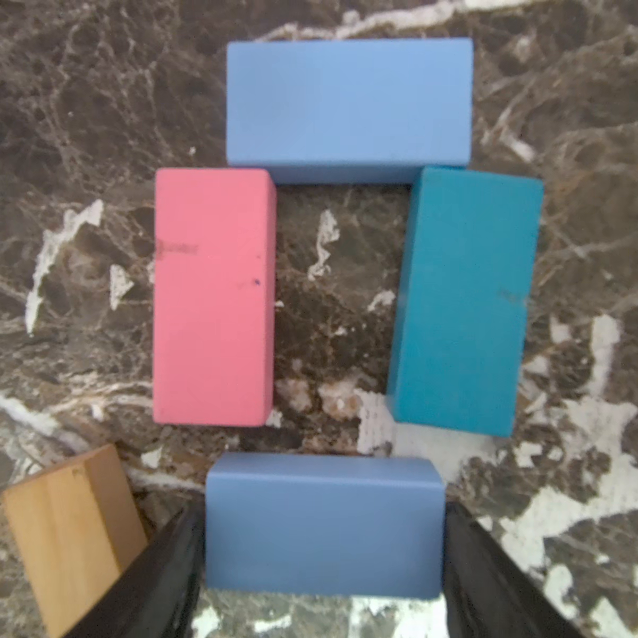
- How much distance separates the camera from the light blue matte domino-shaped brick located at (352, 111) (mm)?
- Depth: 88 millimetres.
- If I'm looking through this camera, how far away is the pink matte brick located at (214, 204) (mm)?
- Roughly 89 millimetres.
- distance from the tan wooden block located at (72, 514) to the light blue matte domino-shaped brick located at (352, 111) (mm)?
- About 120 millimetres apart.
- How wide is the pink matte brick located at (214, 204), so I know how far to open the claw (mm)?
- Best guess: 30 millimetres.
